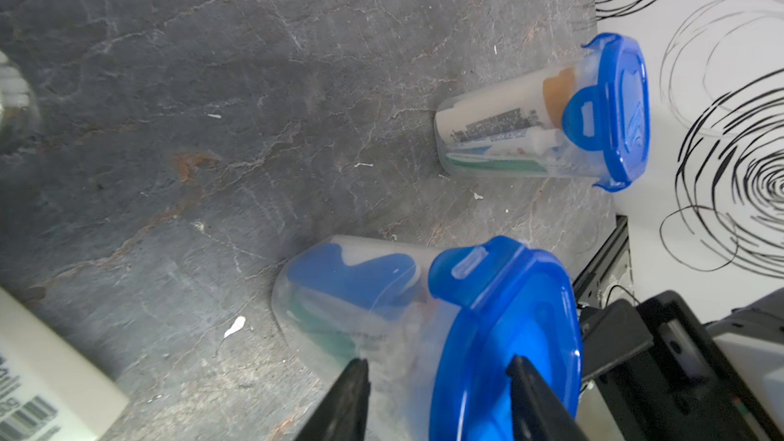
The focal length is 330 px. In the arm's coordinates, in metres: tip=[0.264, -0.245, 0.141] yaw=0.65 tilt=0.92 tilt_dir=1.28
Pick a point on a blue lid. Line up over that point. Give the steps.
Blue lid: at (504, 323)
Spot straight below the gripper: (437, 368)
Error right in the image ≈ 0.013 m
Error up in the image ≈ 0.013 m
Image right, in the arm's axes = (cos(yaw), sin(yaw)) = (cos(0.65), sin(0.65)) = (0.796, 0.605)
Image up, in the arm's axes = (-sin(yaw), cos(yaw)) = (-0.605, 0.796)
Move = error right × image right + error up × image up = 0.013 × (0.796, 0.605) + 0.013 × (-0.605, 0.796) = (0.002, 0.018) m
New position = tip + move = (0.264, -0.245) + (0.002, 0.018) = (0.266, -0.227) m
Length of the move = √(0.002² + 0.018²) = 0.018 m
Lined up before moving (within 0.02 m)? 0.018 < 0.02, so yes
